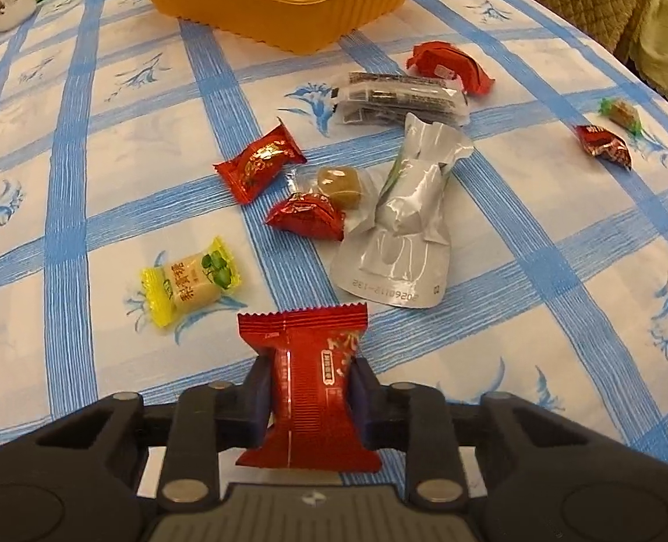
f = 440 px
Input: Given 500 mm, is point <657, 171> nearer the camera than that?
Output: yes
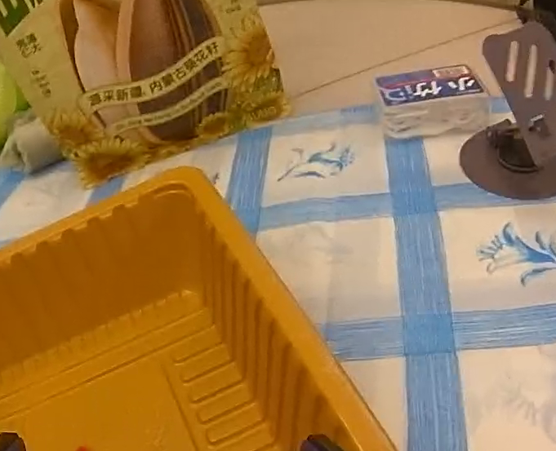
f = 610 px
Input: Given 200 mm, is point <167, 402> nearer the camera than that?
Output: no
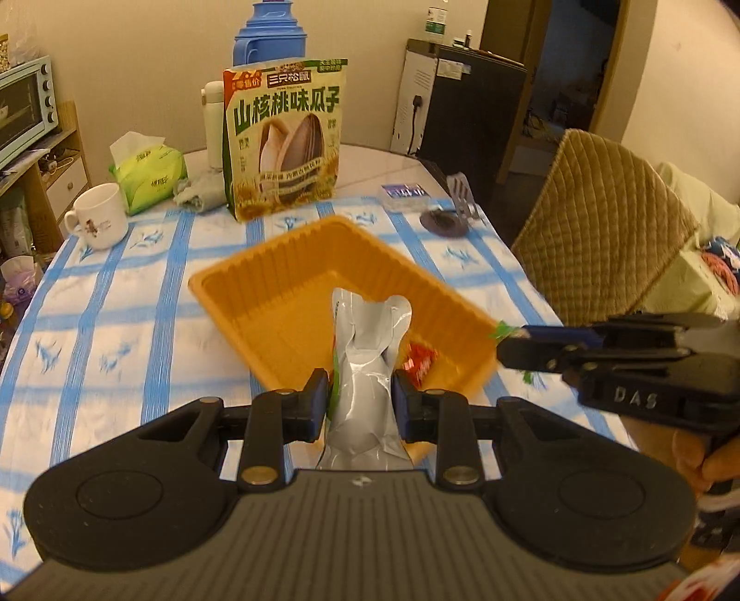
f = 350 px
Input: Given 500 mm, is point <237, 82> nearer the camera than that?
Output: yes
